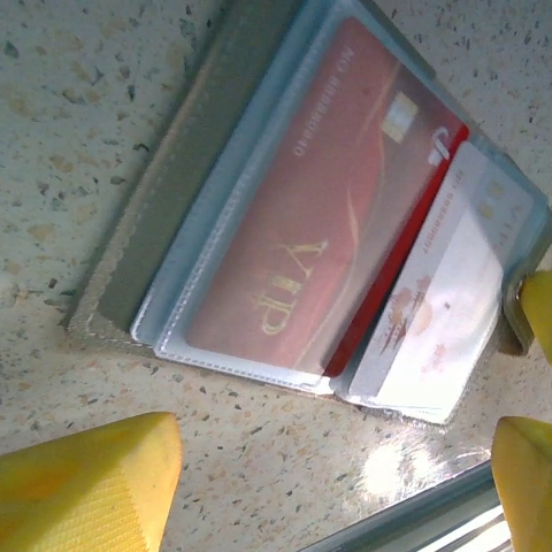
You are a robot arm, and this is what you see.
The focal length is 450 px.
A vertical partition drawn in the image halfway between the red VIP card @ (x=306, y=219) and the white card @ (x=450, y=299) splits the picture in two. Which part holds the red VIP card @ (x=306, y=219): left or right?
left
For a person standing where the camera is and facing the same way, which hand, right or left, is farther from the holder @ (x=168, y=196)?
right
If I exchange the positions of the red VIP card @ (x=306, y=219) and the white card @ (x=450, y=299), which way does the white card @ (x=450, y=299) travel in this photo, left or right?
left
